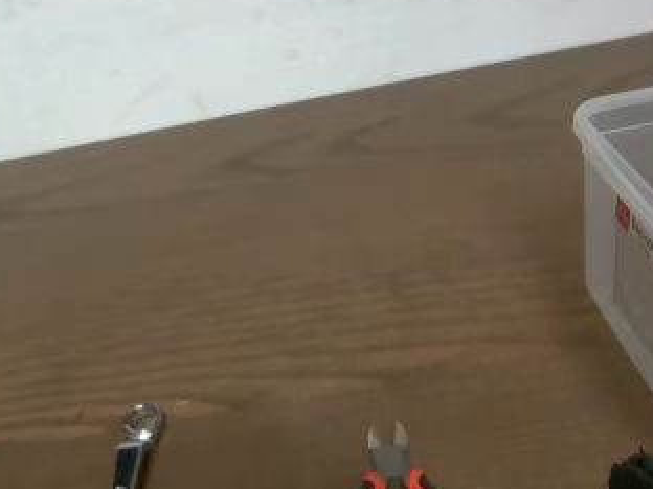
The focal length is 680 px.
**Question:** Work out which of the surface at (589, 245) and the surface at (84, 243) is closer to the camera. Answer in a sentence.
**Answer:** Between the surface at (589, 245) and the surface at (84, 243), the lens is nearest to the surface at (589, 245).

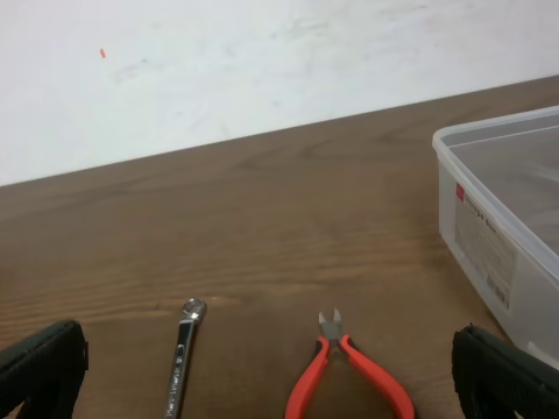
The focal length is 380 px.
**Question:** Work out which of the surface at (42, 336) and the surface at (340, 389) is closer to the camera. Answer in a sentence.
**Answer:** Between the surface at (42, 336) and the surface at (340, 389), the lens is nearest to the surface at (42, 336).

